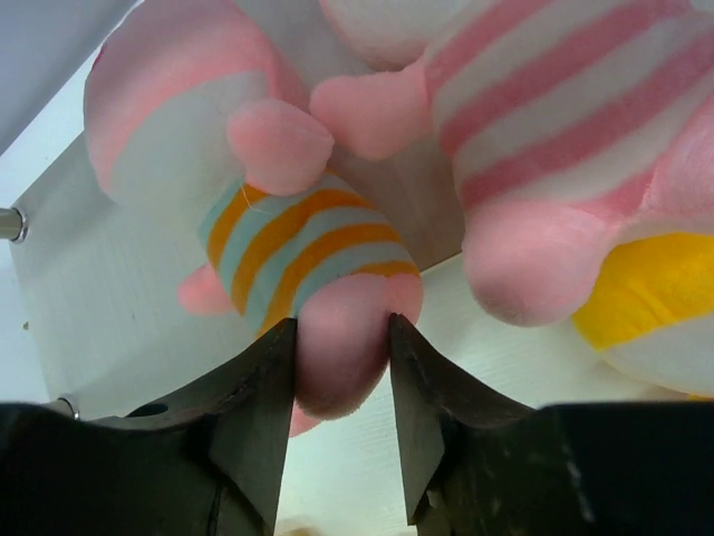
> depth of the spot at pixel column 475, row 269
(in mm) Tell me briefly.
129 mm from the camera.
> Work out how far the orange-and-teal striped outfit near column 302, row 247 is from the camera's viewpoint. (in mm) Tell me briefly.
Estimated at 146 mm.
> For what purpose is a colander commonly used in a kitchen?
Draining water from food
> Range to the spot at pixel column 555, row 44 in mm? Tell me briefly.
The camera is 113 mm from the spot at pixel column 555, row 44.
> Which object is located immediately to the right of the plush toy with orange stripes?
A pink-and-white striped plush toy
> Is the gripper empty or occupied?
Occupied
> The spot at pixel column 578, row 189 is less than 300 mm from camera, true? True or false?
True
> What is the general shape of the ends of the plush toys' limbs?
Rounded
